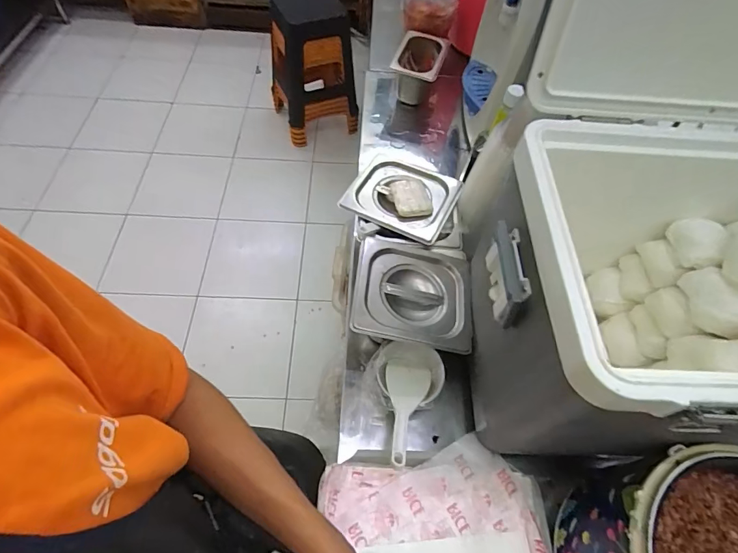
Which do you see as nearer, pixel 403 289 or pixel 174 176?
pixel 403 289

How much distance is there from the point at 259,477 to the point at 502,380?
326 mm

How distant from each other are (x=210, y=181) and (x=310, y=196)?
550mm

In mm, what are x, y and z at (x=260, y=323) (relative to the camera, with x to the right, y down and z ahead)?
(-445, 191, 1675)

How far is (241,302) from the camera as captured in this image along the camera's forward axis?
1724 millimetres

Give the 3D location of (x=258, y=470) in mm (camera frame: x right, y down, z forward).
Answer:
(-104, 182, 383)

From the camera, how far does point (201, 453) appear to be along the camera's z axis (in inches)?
15.05

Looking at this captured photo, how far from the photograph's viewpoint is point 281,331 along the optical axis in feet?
5.432

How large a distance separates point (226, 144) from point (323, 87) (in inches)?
24.66

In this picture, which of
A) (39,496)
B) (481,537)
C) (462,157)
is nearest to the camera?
(39,496)

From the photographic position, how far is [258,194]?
2108mm

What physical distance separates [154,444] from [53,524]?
0.335 feet

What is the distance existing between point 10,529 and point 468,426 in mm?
559

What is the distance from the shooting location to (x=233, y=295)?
1746 millimetres

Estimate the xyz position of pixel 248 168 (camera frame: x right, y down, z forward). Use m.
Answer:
(-0.652, -0.585, 2.214)

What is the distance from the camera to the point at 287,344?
1.626m

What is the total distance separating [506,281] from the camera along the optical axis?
0.408 metres

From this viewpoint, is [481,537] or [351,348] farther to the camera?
[351,348]

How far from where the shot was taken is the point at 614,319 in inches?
24.48

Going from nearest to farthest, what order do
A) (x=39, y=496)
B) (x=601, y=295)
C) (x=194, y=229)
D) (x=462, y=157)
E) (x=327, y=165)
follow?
(x=39, y=496), (x=601, y=295), (x=462, y=157), (x=194, y=229), (x=327, y=165)

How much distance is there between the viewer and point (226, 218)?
197.3 cm

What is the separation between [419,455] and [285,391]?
1.019m

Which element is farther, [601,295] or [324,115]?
[324,115]
